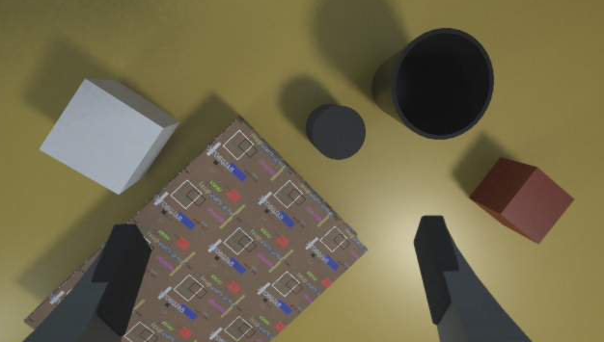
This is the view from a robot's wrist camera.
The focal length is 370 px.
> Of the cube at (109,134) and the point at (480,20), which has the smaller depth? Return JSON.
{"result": "cube at (109,134)"}
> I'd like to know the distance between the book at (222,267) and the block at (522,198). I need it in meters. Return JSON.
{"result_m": 0.241}
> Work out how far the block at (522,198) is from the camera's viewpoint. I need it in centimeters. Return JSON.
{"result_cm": 29.1}
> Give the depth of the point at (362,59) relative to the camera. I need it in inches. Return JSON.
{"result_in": 11.8}
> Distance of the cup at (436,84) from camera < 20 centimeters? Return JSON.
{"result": false}
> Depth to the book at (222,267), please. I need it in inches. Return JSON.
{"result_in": 11.4}
